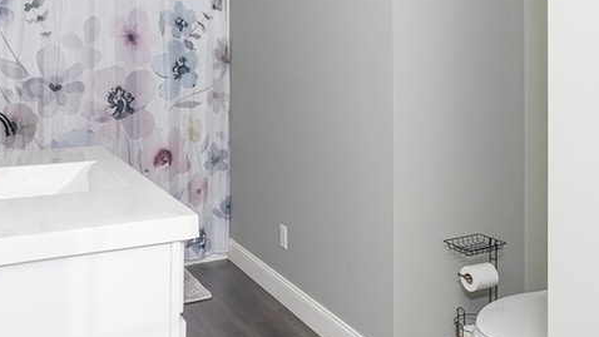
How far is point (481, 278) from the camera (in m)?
2.41
